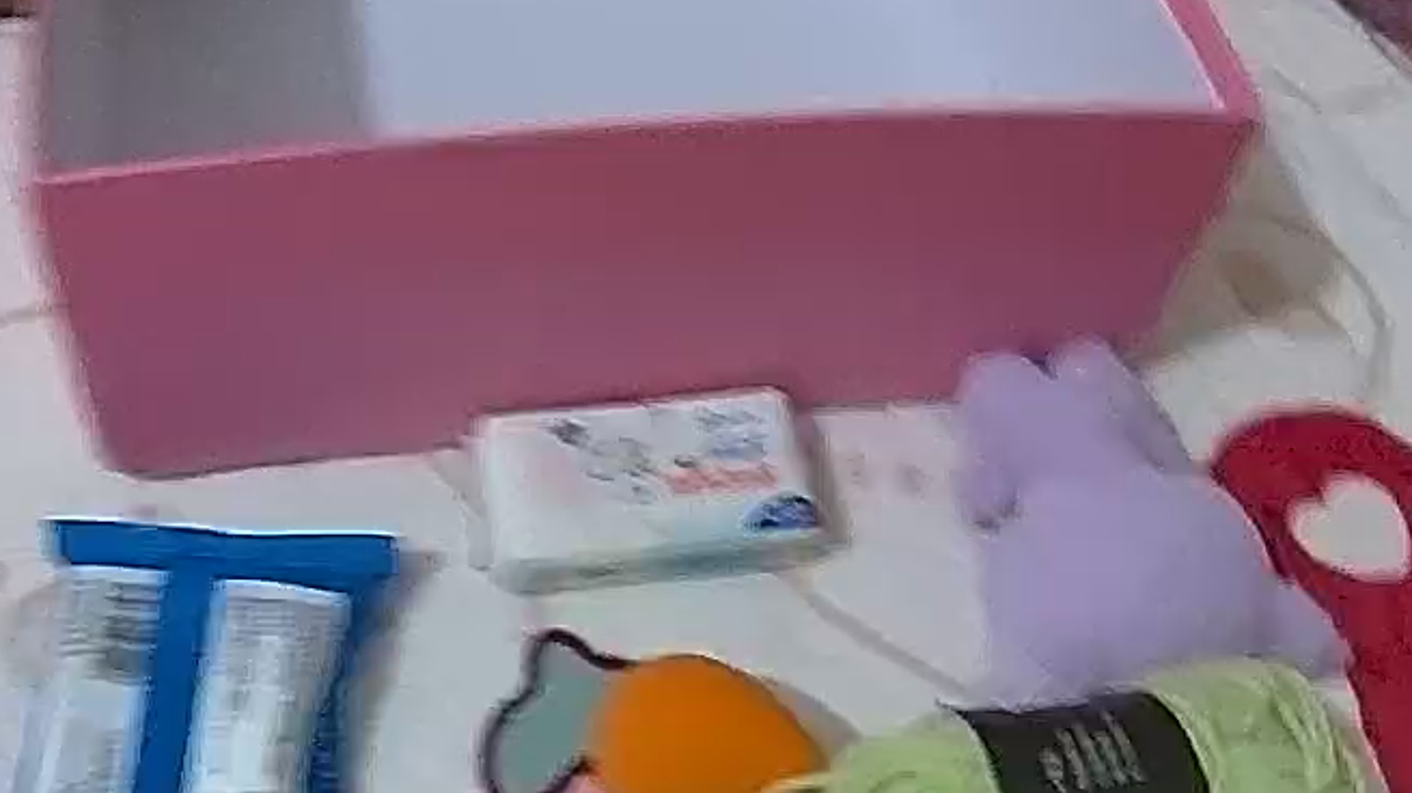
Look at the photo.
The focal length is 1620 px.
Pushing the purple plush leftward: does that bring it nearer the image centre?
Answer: yes
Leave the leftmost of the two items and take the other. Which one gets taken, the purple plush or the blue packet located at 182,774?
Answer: the purple plush
